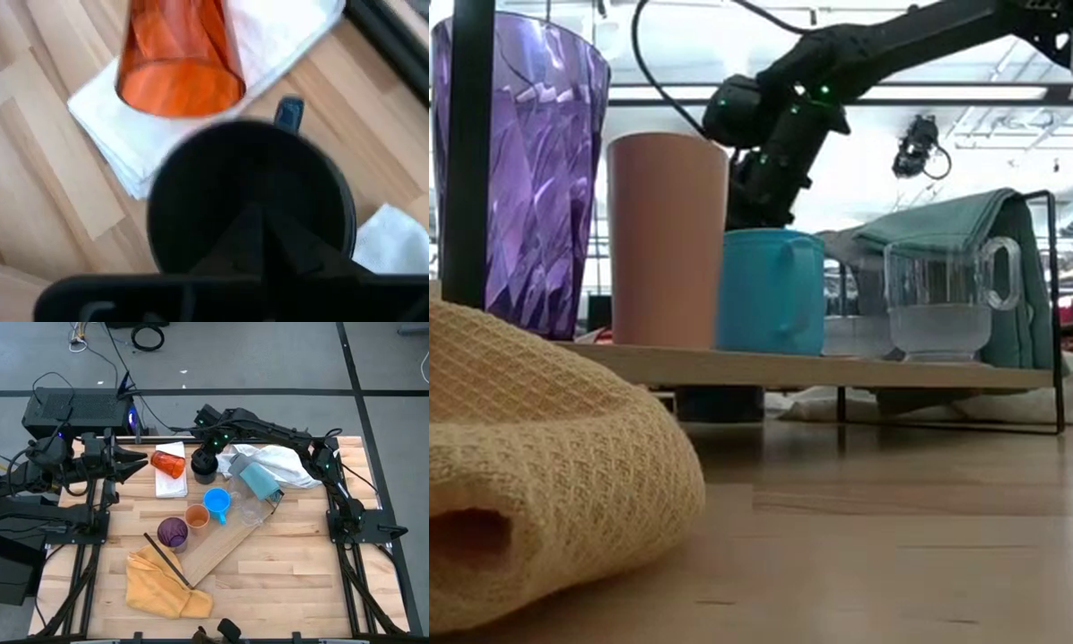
**Of the orange tumbler at pixel 177,54 and the spot at 414,81, which is a longer way from the camera?**
spot at 414,81

**depth of the spot at 395,91
In centimetres, please. Number only.**
21.5

**Distance of the spot at 132,211 from camera < 12 cm? (yes/no)**
No.

**How far away does the spot at 88,17 sit from the point where this was shot? In centimetres, please. Number only.**
29.9

**Estimate how far from the lens the spot at 18,58 is. In centimetres, please. Number only.**
32.0

**How far is the spot at 392,105 from me, looking through this camera? In centimetres, please. Number only.**
21.5

**The spot at 140,256: less than 19 cm from camera? (yes/no)**
No.

